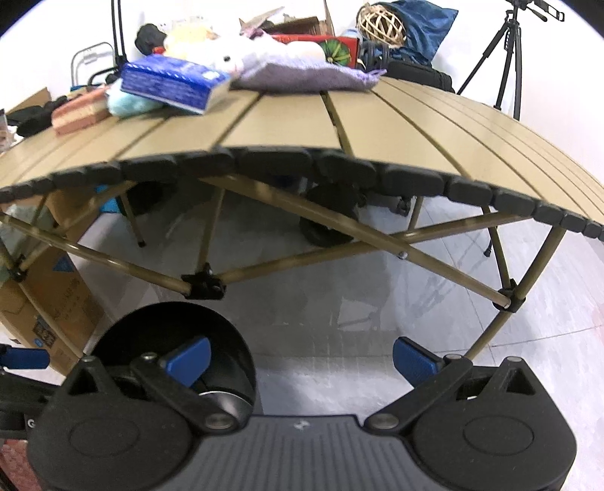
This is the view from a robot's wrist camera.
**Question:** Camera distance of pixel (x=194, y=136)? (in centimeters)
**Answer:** approximately 12.9 centimeters

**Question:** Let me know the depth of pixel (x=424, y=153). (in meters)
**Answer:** approximately 0.126 meters

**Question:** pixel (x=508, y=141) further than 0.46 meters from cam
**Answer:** no

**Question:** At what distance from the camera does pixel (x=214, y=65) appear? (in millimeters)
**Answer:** approximately 213 millimeters

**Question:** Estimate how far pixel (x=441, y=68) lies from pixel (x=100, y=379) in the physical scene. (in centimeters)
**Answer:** approximately 139.5 centimeters

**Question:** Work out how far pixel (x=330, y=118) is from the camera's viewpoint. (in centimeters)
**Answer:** approximately 15.7 centimeters

